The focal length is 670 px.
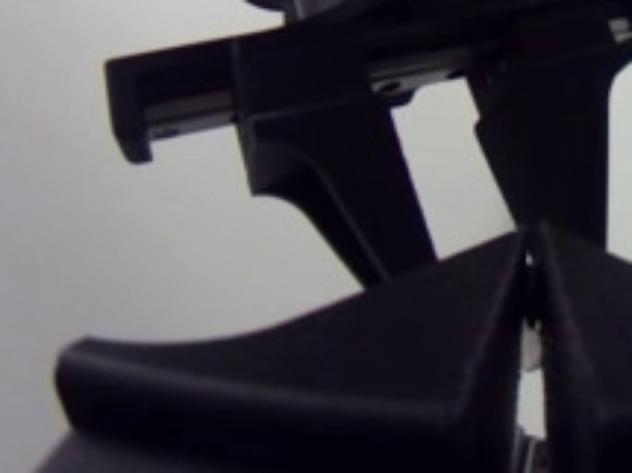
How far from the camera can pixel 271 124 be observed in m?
0.149

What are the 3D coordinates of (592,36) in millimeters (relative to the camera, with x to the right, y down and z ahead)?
(75, -54, 165)

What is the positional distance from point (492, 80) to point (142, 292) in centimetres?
60.4

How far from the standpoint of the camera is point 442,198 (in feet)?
2.450

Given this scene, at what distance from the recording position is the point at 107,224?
72.2 centimetres

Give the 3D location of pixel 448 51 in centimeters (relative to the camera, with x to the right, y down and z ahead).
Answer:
(3.4, -4.8, 16.7)

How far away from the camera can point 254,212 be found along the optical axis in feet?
2.402

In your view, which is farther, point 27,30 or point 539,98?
point 27,30

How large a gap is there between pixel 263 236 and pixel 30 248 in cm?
27.1

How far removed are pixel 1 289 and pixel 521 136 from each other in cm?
68.8

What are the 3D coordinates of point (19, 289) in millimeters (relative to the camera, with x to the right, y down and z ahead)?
(-341, 75, 707)

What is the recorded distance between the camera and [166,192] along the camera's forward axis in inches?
28.68

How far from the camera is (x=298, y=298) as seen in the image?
725mm

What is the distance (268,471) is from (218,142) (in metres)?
0.707

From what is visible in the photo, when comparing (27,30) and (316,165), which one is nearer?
(316,165)

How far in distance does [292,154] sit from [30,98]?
0.677 metres

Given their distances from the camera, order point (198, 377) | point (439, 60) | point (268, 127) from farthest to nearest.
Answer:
point (439, 60) > point (268, 127) > point (198, 377)

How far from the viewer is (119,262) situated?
0.719 metres

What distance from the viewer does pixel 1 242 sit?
0.711m

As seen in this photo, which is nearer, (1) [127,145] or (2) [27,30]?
(1) [127,145]

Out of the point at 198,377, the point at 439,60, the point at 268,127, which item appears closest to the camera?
the point at 198,377

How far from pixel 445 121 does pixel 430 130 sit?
0.069ft

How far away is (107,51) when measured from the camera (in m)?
0.740
